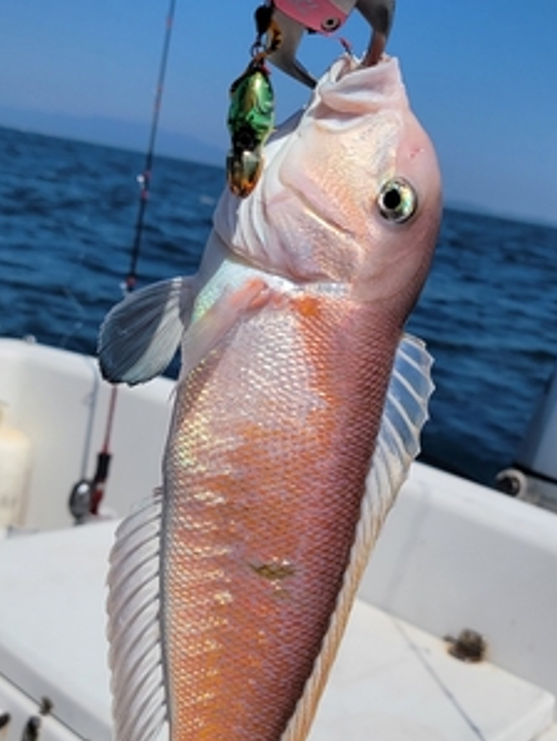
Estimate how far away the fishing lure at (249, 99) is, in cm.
32.2
